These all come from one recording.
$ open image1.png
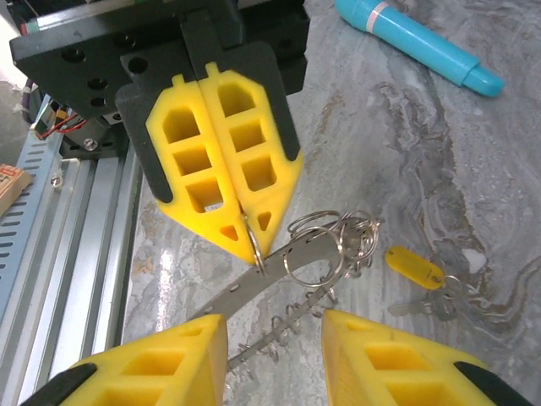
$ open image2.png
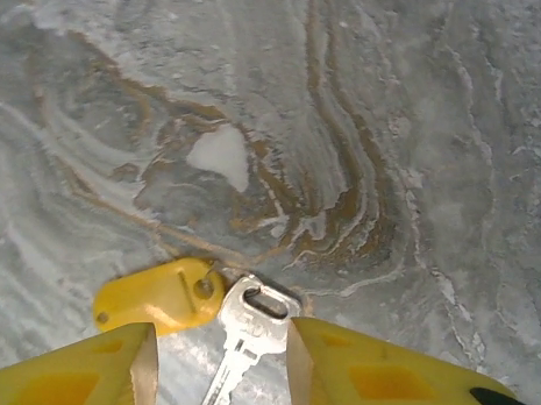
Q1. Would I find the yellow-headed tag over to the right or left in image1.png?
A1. right

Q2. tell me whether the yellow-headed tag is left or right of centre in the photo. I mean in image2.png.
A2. left

